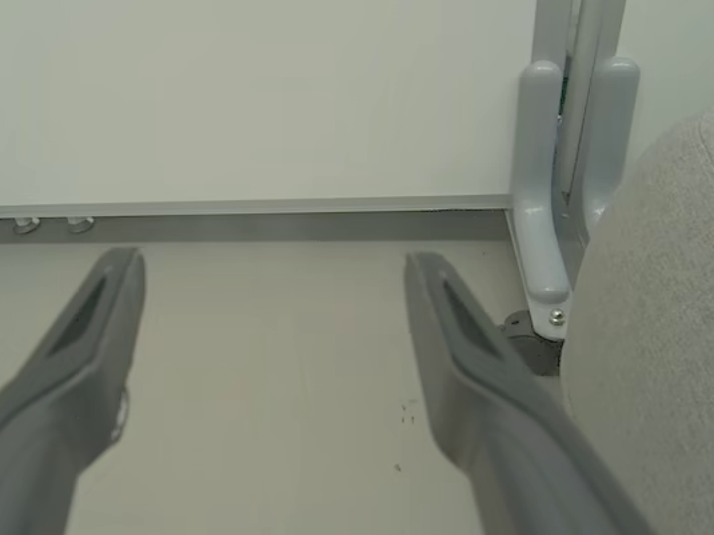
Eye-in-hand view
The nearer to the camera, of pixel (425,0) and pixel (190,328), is pixel (425,0).
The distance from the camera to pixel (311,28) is 64.8 centimeters.
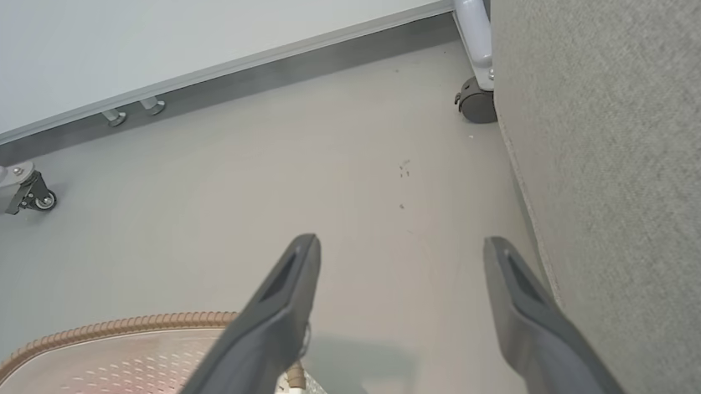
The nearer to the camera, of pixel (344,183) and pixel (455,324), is pixel (455,324).
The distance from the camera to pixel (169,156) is 73.2 centimeters.
